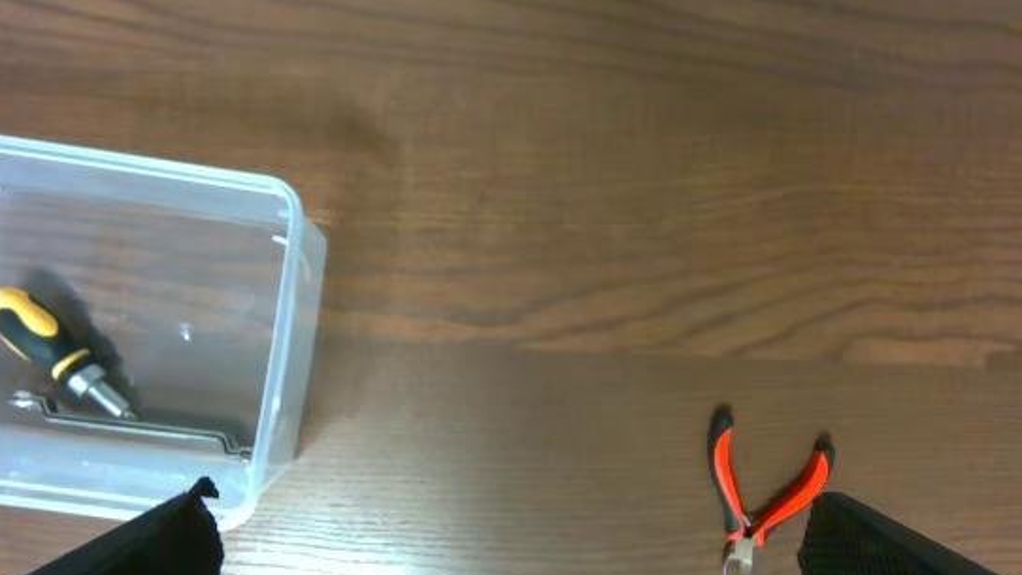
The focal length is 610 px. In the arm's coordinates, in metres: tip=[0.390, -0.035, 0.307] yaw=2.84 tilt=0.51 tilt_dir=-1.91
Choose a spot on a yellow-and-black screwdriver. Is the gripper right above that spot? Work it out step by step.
Yellow-and-black screwdriver: at (27, 325)
Where the gripper would land: (495, 411)
Offset right in the picture ≈ -0.291 m
Offset up in the picture ≈ 0.052 m
Picture right, in the arm's axes = (cos(yaw), sin(yaw)) = (cos(2.84), sin(2.84)) = (-0.955, 0.297)
Picture up, in the arm's axes = (-sin(yaw), cos(yaw)) = (-0.297, -0.955)
Move = offset right × picture right + offset up × picture up = -0.291 × (-0.955, 0.297) + 0.052 × (-0.297, -0.955) = (0.262, -0.136) m
Target = tip + move = (0.390, -0.035) + (0.262, -0.136) = (0.652, -0.171) m
Distance to move = √(0.262² + (-0.136)²) = 0.295 m
Lined up (within 0.02 m)? 0.295 ≥ 0.02, so no
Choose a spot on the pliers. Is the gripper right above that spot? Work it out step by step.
Pliers: at (747, 530)
Where the gripper would land: (495, 411)
Offset right in the picture ≈ 0.169 m
Offset up in the picture ≈ -0.077 m
Picture right, in the arm's axes = (cos(yaw), sin(yaw)) = (cos(2.84), sin(2.84)) = (-0.955, 0.297)
Picture up, in the arm's axes = (-sin(yaw), cos(yaw)) = (-0.297, -0.955)
Move = offset right × picture right + offset up × picture up = 0.169 × (-0.955, 0.297) + (-0.077) × (-0.297, -0.955) = (-0.139, 0.124) m
Target = tip + move = (0.390, -0.035) + (-0.139, 0.124) = (0.251, 0.089) m
Distance to move = √((-0.139)² + 0.124²) = 0.186 m
Lined up (within 0.02 m)? 0.186 ≥ 0.02, so no
